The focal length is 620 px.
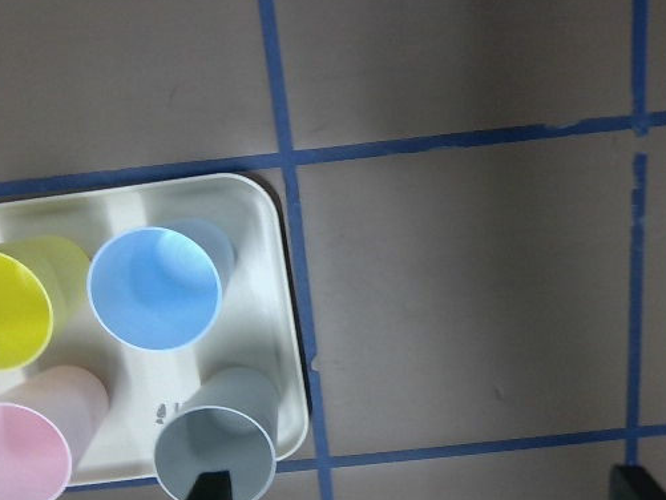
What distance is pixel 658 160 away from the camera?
414 mm

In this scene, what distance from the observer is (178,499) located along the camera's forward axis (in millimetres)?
391

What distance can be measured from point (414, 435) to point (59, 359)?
0.271m

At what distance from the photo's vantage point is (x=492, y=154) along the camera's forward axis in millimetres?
418

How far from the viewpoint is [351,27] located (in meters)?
0.403

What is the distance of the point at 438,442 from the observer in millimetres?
474

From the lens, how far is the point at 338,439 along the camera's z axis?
477 millimetres

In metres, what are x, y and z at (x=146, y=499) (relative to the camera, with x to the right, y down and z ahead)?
(-0.147, 0.198, 0.495)

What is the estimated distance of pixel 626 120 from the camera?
0.408 meters

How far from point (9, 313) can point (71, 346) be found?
67 mm

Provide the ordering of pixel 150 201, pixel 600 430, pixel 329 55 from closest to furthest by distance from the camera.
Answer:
pixel 329 55 < pixel 150 201 < pixel 600 430

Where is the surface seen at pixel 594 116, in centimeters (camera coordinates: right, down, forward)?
(17.7, -9.0, 40.9)

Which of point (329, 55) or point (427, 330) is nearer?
point (329, 55)

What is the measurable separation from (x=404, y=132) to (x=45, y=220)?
0.256m

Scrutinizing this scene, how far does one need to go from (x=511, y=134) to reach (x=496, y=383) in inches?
7.30

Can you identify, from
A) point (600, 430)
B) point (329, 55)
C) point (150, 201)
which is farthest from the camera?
point (600, 430)

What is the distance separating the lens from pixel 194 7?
0.404 metres

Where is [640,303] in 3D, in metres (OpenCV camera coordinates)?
(0.225, 0.039, 0.439)

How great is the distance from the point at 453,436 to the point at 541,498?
0.091m

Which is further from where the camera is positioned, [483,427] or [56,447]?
[483,427]

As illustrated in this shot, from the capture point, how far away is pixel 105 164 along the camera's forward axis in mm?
433

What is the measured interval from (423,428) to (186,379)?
183 mm
